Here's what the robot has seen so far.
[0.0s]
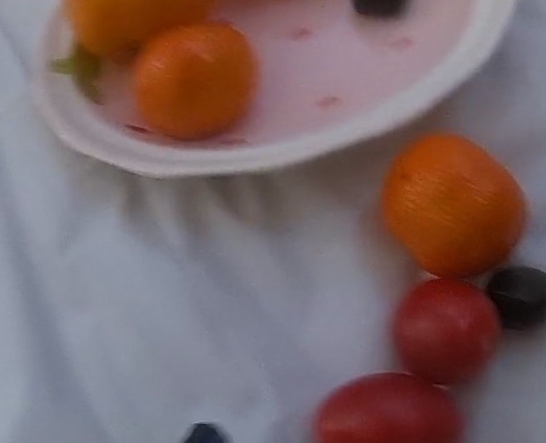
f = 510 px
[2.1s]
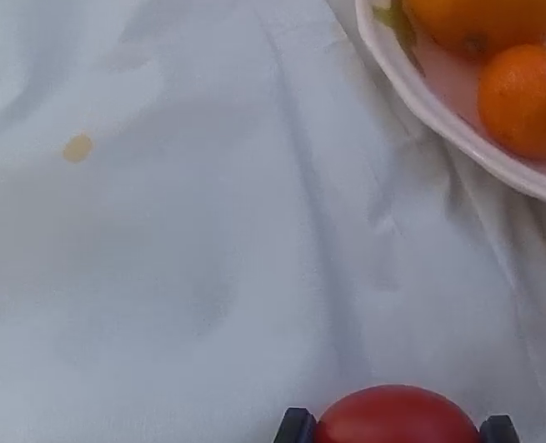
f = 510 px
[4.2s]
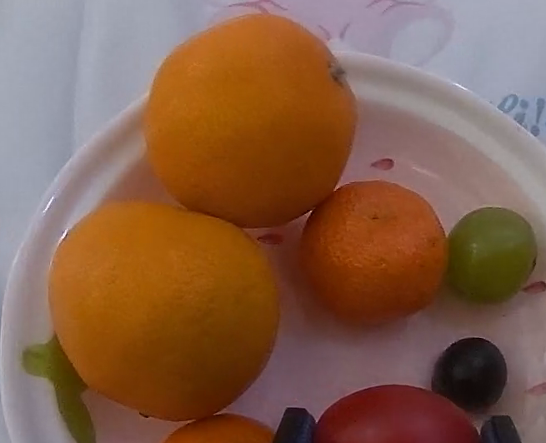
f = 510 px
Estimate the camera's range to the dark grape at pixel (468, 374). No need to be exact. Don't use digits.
fourteen centimetres
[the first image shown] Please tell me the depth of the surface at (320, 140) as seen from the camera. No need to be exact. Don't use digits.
fifteen centimetres
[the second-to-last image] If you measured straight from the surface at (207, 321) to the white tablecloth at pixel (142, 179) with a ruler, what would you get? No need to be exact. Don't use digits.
five centimetres
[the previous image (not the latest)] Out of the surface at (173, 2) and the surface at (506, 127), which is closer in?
the surface at (506, 127)
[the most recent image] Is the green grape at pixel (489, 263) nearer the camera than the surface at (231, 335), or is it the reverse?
the surface at (231, 335)
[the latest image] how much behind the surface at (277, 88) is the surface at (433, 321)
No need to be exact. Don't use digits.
three centimetres
